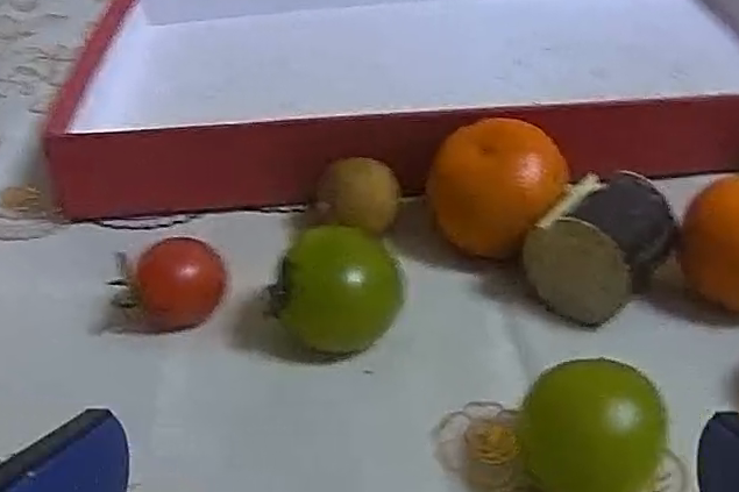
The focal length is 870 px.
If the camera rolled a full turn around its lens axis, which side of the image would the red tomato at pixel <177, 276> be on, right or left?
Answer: Left.
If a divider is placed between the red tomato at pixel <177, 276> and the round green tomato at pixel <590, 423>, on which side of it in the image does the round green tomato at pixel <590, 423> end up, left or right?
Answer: Right.
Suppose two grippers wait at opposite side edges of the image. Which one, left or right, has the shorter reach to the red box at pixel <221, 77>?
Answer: Left.
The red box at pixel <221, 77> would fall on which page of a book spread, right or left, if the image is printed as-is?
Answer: Left.
